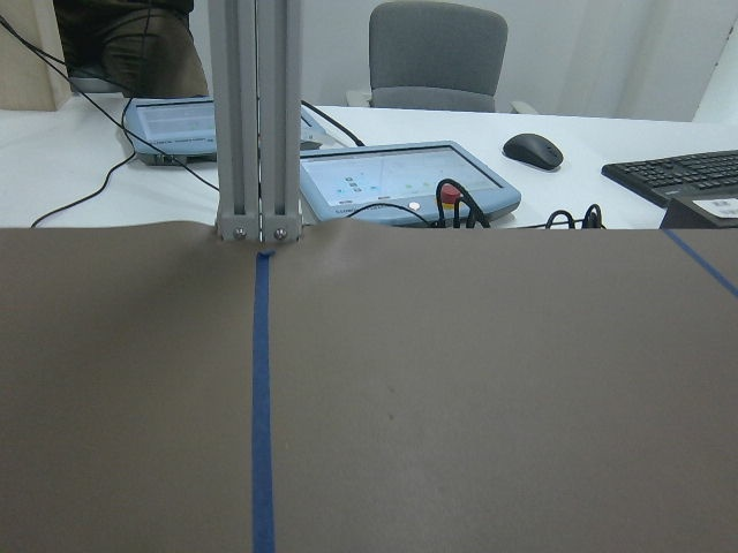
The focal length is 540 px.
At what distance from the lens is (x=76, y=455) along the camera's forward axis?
0.861 feet

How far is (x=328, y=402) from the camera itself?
305 mm

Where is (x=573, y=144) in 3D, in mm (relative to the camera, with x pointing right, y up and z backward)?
(365, 240, -956)

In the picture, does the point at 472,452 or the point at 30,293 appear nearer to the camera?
the point at 472,452

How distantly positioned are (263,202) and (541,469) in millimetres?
276

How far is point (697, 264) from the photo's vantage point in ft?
1.533

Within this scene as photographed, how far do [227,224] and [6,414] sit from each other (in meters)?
0.201

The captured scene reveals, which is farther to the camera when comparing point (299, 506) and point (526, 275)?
point (526, 275)

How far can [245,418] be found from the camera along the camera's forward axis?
290 millimetres

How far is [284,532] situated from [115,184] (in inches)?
22.50

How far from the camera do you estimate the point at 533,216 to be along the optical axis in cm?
72.6

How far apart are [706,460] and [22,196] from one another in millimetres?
712

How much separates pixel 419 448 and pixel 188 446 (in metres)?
0.119

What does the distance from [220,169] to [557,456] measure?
11.87 inches

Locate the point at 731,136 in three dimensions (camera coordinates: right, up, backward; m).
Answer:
(0.731, 0.287, -1.074)

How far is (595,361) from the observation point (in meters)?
0.354

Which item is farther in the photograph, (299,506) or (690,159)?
(690,159)

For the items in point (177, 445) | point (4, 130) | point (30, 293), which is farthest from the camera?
point (4, 130)

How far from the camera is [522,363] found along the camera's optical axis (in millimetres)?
345

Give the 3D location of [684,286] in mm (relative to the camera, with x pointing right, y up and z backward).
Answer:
(258, -6, -438)

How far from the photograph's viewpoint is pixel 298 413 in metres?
0.297

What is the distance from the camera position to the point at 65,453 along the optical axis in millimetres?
263

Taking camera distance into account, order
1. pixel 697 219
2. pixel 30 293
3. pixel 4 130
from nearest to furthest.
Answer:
pixel 30 293, pixel 697 219, pixel 4 130
